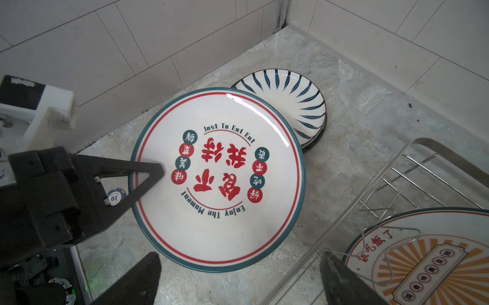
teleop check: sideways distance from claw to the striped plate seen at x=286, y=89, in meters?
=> right by 0.106
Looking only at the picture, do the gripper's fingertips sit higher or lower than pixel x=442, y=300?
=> higher
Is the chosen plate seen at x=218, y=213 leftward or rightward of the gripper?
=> left
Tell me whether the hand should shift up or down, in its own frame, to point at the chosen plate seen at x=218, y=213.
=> down
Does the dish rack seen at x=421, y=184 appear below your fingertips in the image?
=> no
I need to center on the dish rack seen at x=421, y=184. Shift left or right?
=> right
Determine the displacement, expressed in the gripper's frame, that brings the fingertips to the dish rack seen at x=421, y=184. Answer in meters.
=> right by 0.338, down by 0.087, forward by 0.204
